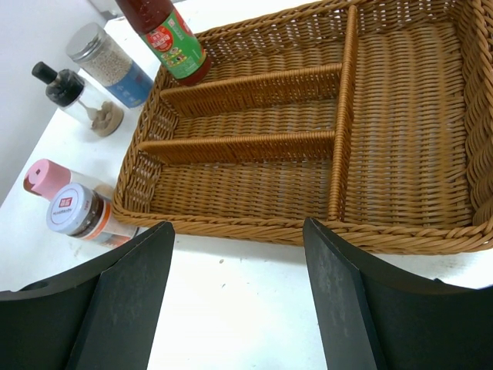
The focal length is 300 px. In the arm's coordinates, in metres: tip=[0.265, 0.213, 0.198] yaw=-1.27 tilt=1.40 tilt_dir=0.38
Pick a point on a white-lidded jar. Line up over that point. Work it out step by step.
White-lidded jar: pixel (79, 213)
Spot straight below the gripper: (320, 288)
Offset right in the picture: about -0.241 m
Offset up in the picture: about 0.087 m
Picture right, in the arm's axes = (cos(yaw), sin(yaw)) = (cos(-1.27), sin(-1.27)) = (0.296, -0.955)
Picture up, in the arm's axes = (-sin(yaw), cos(yaw)) = (0.955, 0.296)
Move = offset right * picture right + offset up * picture up = -0.241 * (0.296, -0.955) + 0.087 * (0.955, 0.296) = (0.012, 0.256) m
Target = tip + move = (0.265, 0.213) + (0.012, 0.256) = (0.277, 0.469) m
Length of the move = sqrt(0.012^2 + 0.256^2) = 0.256 m
Lined up already (within 0.02 m)? 0.256 >= 0.02, so no
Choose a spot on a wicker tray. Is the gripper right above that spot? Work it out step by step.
Wicker tray: pixel (411, 192)
Spot straight below the gripper: (320, 288)
Offset right in the picture: about 0.099 m
Offset up in the picture: about 0.076 m
Picture right, in the arm's axes = (cos(yaw), sin(yaw)) = (cos(-1.27), sin(-1.27)) = (0.296, -0.955)
Picture up, in the arm's axes = (-sin(yaw), cos(yaw)) = (0.955, 0.296)
Move = offset right * picture right + offset up * picture up = 0.099 * (0.296, -0.955) + 0.076 * (0.955, 0.296) = (0.102, -0.072) m
Target = tip + move = (0.265, 0.213) + (0.102, -0.072) = (0.367, 0.141) m
Length of the move = sqrt(0.102^2 + (-0.072)^2) = 0.125 m
Lined up (within 0.02 m)? 0.125 >= 0.02, so no
